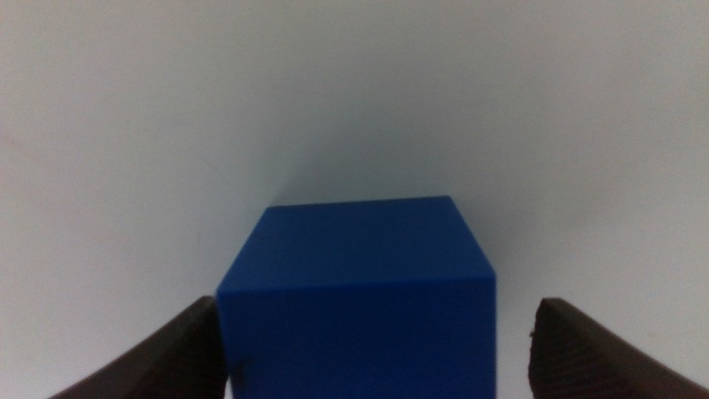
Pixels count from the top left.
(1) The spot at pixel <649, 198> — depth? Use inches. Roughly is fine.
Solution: 5 inches
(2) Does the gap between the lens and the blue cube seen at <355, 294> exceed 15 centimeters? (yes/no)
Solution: No
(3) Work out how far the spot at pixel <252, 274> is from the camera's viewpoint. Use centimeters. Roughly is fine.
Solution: 10 centimeters
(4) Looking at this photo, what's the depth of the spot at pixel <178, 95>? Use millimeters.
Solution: 133 millimeters
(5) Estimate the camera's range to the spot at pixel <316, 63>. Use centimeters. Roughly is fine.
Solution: 13 centimeters
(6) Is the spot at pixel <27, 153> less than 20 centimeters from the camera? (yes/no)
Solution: Yes
